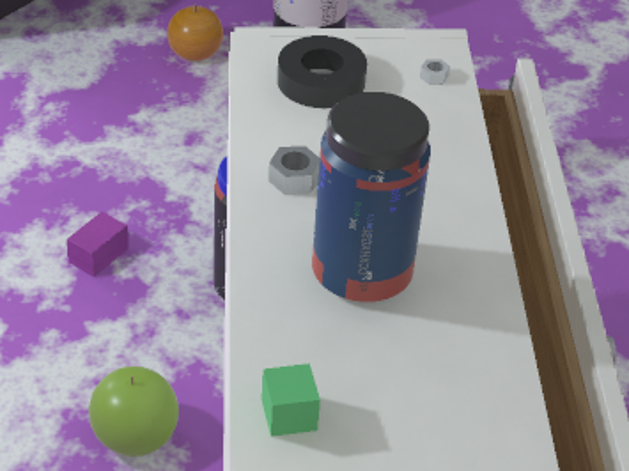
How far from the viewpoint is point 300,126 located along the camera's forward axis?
41.05 inches

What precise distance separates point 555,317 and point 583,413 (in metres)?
0.08

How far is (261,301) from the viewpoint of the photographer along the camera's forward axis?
0.91m

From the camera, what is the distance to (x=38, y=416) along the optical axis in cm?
127.5

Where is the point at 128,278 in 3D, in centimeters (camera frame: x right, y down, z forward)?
(-18.6, 4.4, 140.9)

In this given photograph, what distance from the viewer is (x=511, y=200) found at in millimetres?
1125

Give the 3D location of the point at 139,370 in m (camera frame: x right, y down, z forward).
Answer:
(-0.153, 0.118, 1.231)

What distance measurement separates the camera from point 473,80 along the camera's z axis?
3.591 feet

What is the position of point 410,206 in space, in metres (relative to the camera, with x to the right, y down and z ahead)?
(0.057, -0.018, 0.863)

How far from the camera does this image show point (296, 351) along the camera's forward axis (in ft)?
2.89

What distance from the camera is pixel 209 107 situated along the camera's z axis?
1.62 m

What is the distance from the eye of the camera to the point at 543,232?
3.406 feet

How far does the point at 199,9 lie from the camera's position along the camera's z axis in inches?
65.04
